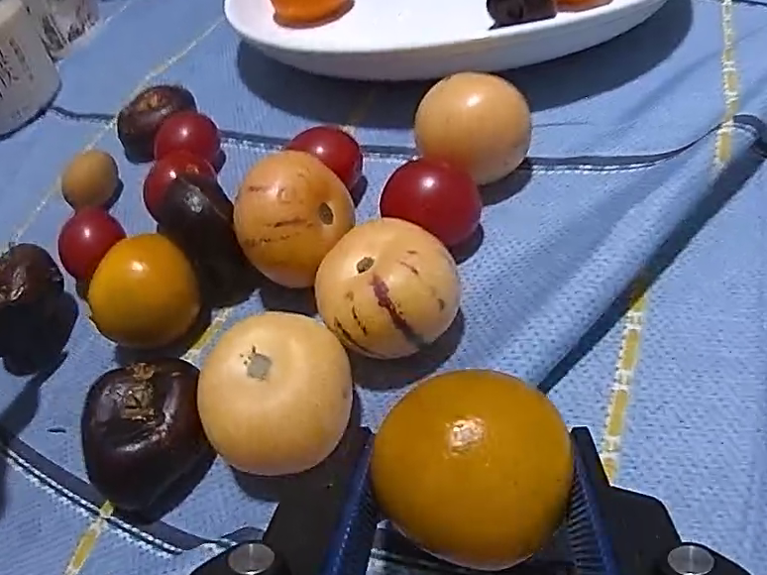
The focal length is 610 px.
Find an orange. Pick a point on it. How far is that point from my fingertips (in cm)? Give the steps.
Where the fingertips would meet: at (478, 459), depth ≈ 12.9 cm
Orange: at (472, 467), depth ≈ 9.8 cm
Ahead = object depth − fingertip depth = 9.8 − 12.9 = -3.1 cm
Right of the fingertips ≈ -0.1 cm
Down from the fingertips ≈ -0.7 cm
Total distance = √(ahead² + right² + down²) = √((-3.1)² + (-0.1)² + (-0.7)²) = 3.2 cm
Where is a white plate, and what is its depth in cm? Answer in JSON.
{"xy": [395, 47], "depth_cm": 22.0}
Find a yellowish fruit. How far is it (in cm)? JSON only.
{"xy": [273, 383], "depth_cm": 14.1}
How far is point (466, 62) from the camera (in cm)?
23.0
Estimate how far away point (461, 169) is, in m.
0.195
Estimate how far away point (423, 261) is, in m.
0.160
